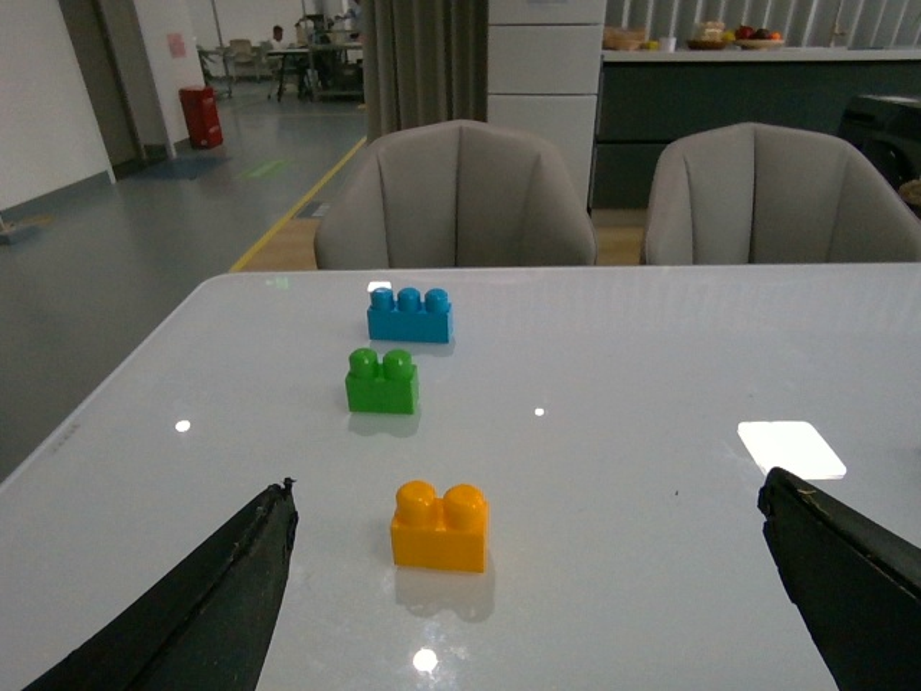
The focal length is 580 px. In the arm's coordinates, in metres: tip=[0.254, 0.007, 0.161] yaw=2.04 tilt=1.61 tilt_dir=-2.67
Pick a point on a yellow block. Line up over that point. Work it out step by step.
Yellow block: at (441, 527)
Going straight down, the gripper lands: below the image
Offset right in the image ≈ -0.013 m
Offset up in the image ≈ 0.200 m
Image right, in the arm's axes = (cos(yaw), sin(yaw)) = (cos(2.04), sin(2.04)) = (-0.452, 0.892)
Image up, in the arm's axes = (-sin(yaw), cos(yaw)) = (-0.892, -0.452)
Move = offset right * image right + offset up * image up = -0.013 * (-0.452, 0.892) + 0.200 * (-0.892, -0.452) = (-0.173, -0.102) m
Goal = tip + move = (0.254, 0.007) + (-0.173, -0.102) = (0.081, -0.095) m
Distance to move = sqrt((-0.173)^2 + (-0.102)^2) = 0.201 m
Lined up to begin with (within 0.02 m)? 0.201 >= 0.02, so no
